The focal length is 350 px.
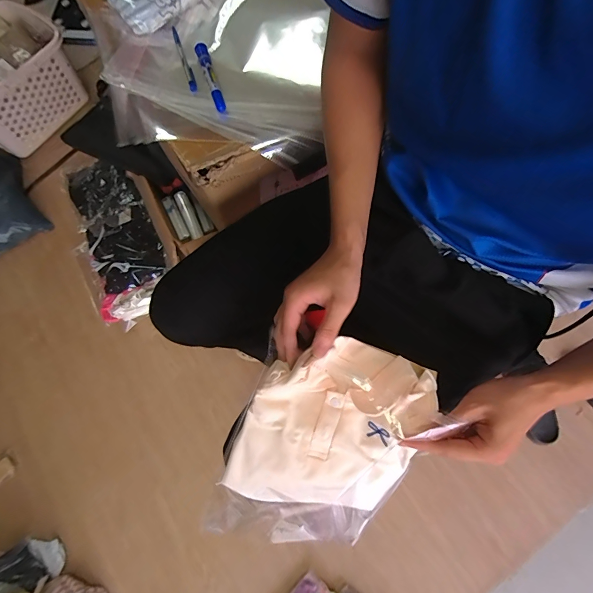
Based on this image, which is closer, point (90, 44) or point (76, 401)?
point (76, 401)

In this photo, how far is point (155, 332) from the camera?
1.01 m

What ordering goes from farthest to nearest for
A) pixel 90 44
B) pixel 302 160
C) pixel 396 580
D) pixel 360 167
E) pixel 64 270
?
pixel 90 44 → pixel 64 270 → pixel 396 580 → pixel 302 160 → pixel 360 167

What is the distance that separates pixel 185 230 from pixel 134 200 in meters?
0.31

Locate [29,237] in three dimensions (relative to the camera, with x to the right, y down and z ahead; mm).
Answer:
(-846, -185, 1103)

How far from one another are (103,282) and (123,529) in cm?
63.8

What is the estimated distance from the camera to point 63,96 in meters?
1.18

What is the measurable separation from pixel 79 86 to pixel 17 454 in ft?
3.91

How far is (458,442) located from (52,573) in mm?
1019

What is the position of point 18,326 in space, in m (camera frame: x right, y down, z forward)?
(-0.814, 0.089, 1.018)

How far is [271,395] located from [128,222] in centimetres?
84.8

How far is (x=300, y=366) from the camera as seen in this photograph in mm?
383

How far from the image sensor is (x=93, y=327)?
3.426ft

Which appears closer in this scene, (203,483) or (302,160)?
(302,160)

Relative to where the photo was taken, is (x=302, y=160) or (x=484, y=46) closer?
(x=484, y=46)

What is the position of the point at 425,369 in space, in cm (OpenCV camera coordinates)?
(14.7, 8.3, 39.6)

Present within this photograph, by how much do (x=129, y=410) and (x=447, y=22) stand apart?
3.415 ft

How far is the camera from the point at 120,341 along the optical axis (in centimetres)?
101.2

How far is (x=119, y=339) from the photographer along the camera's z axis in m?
1.01

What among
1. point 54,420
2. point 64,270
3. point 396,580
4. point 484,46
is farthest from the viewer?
point 64,270

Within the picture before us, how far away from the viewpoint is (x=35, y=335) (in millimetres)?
1020

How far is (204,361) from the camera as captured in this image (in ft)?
3.23

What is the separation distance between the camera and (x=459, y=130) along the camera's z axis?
1.001 ft
